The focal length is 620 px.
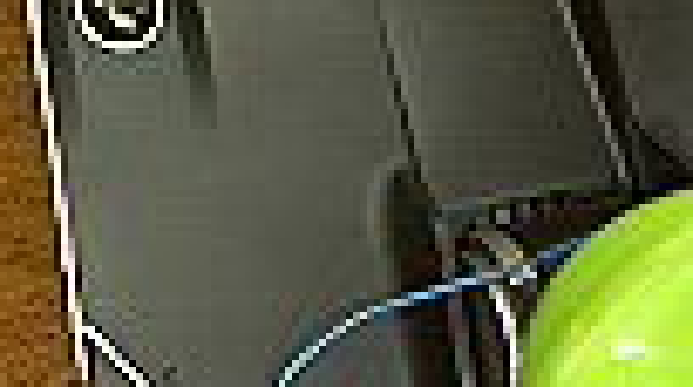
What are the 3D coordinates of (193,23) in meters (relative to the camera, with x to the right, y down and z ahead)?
(-0.102, -0.115, 0.422)

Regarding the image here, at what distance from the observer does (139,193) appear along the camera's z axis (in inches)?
15.91

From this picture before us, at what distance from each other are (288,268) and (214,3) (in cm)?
18.7

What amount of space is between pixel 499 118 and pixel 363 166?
135 millimetres

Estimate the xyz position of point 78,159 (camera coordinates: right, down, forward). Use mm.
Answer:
(-167, -22, 403)

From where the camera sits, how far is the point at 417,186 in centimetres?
40.2

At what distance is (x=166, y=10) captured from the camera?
1.375 ft

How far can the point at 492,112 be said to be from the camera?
486mm

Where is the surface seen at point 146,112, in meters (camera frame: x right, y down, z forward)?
(-0.128, -0.053, 0.411)

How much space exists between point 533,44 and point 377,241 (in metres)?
0.229

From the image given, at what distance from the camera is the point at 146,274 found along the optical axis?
39.6 cm

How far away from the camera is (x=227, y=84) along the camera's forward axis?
16.56 inches

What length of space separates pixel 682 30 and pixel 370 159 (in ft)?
0.990

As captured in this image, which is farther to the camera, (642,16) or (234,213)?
(642,16)

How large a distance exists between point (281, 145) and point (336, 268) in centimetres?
9.0

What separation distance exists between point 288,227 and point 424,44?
0.192 metres

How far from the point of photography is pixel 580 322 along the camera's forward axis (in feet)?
0.418

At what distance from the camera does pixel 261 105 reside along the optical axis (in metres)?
0.422

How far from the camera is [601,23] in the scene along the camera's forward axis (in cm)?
49.0

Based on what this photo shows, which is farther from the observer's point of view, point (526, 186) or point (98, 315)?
point (526, 186)

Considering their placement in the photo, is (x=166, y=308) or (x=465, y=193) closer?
(x=166, y=308)
